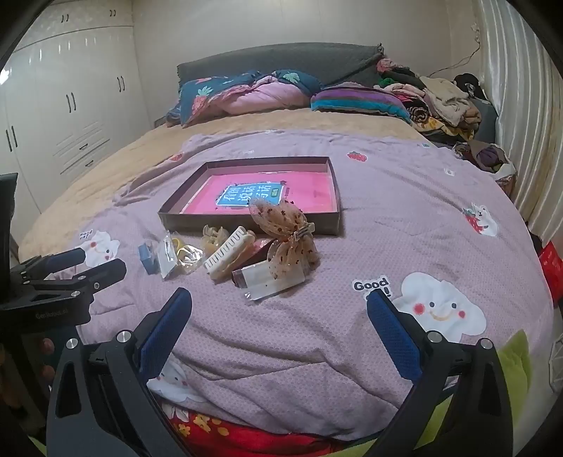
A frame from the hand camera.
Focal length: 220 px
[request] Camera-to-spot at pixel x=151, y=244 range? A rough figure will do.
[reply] 13 inches
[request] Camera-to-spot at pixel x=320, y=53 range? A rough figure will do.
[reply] 60 inches
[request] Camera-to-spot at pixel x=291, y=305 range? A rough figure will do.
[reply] 9 inches
